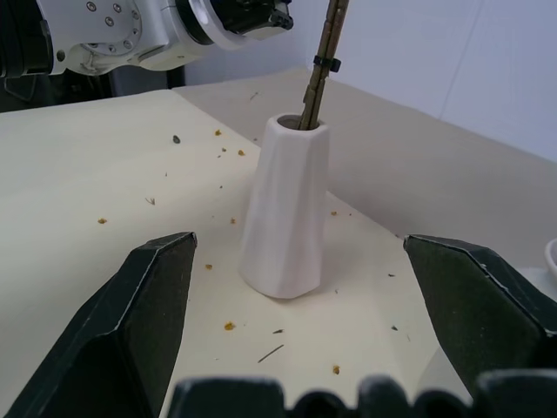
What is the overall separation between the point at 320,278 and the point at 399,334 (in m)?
0.078

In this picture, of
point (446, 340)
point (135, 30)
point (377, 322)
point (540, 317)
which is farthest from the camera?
point (377, 322)

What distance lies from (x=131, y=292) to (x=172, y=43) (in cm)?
22.2

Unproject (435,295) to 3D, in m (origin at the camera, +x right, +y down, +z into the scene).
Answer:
(0.041, 0.022, 0.087)

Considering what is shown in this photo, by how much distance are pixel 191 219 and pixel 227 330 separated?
0.148 metres

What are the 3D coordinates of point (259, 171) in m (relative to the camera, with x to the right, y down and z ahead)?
(-0.011, -0.027, 0.256)

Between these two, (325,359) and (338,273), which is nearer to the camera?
(325,359)

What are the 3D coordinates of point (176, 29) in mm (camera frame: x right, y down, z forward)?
(-67, -122, 232)

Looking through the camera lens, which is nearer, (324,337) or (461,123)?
(324,337)

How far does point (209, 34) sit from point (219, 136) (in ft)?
1.100

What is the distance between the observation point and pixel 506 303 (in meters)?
0.064

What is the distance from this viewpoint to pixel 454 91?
0.645 metres

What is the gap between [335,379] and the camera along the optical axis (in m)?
0.245

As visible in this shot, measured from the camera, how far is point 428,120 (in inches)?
28.04

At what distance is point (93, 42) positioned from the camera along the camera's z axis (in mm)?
215

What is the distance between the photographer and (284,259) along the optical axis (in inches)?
10.68

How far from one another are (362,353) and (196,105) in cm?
55.1

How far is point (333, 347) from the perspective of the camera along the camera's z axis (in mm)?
266

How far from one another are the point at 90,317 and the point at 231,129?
21.57 inches

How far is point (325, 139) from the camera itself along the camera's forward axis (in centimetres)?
24.3

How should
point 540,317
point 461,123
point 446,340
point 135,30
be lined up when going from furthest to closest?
1. point 461,123
2. point 135,30
3. point 446,340
4. point 540,317

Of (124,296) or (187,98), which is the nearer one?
(124,296)

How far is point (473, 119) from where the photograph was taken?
63.6cm
